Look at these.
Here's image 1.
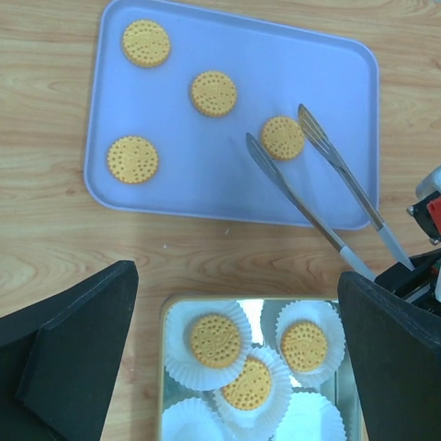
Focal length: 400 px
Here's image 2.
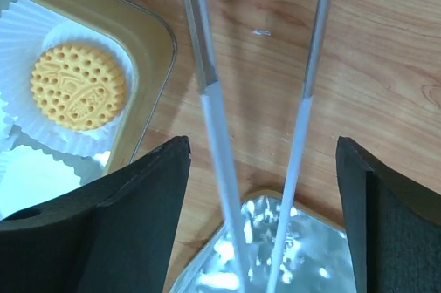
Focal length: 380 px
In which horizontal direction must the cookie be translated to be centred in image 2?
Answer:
right
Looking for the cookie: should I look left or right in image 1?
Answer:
left
